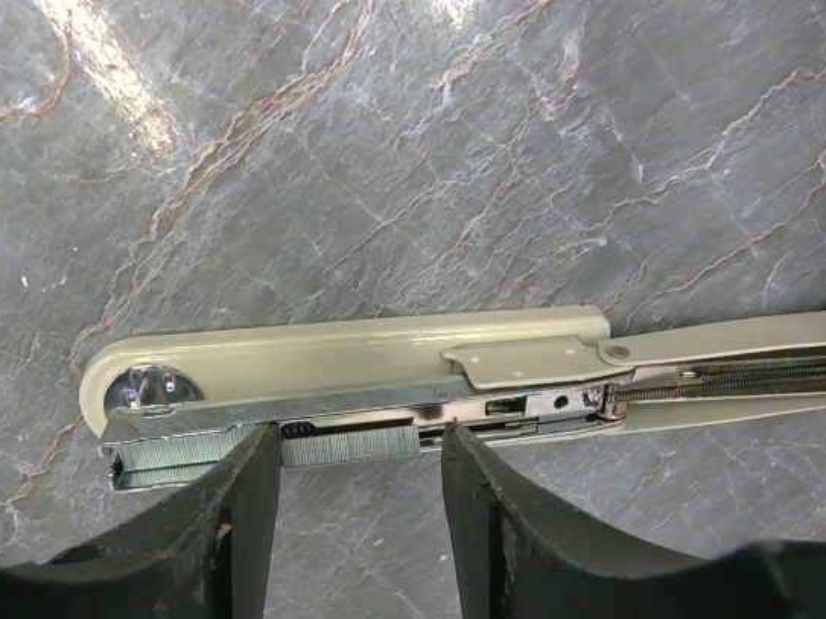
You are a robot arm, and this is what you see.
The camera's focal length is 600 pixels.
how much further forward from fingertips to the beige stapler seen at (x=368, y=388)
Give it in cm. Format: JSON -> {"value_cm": 1.4}
